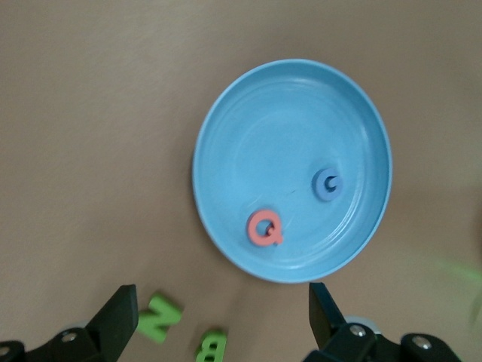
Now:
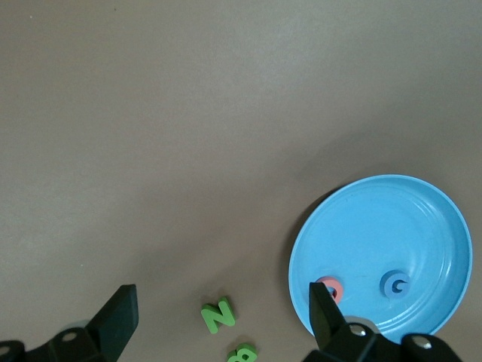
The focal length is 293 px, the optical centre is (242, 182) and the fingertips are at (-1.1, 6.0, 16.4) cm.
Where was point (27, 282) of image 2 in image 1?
out of view
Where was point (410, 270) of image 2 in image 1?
[334, 163]
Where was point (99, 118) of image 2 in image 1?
out of view
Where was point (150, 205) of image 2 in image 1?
out of view
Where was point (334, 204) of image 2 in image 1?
[221, 127]
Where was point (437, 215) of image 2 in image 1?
[333, 94]
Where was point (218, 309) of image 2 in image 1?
[150, 312]
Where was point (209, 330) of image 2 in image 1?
[155, 342]
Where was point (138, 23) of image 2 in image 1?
out of view
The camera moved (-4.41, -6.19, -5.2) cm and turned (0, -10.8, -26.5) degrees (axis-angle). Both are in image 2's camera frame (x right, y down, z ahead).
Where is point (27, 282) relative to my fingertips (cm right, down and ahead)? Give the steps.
Same point in image 1: out of view, so can't triangulate
Depth by eye ≈ 29.8 cm
Right of the camera ≈ -22.2 cm
Down from the camera ≈ 10.3 cm
Offset = (right, down, depth) − fingertips = (-22.2, 10.3, 29.8) − (-1.1, 6.0, 16.4) = (-21.1, 4.3, 13.4) cm
Between the fingers? no
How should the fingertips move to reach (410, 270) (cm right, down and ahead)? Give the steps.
Same point in image 1: (334, 163)
Lens distortion: small
Without the rotation = (334, 163) rotated by (0, 10.8, 26.5) degrees = (396, 221)
Disparity in y = 221 − 270 = -49 px
Pixels from centre = 221 − 182 = 39 px
Depth = (focal length × move down − pixels from centre × move ahead) / disparity = (293 × (-6.19) − 39 × (-5.2)) / (-49) = (-1813.67 − (-202.8)) / (-49) = -1610.87 / (-49) = 32.9 cm
Right of the camera ≈ 19.0 cm
Down from the camera ≈ 10.0 cm
Offset = (right, down, depth) − fingertips = (19.0, 10.0, 32.9) − (-1.1, 6.0, 16.4) = (20.1, 4.0, 16.5) cm
Between the fingers? no
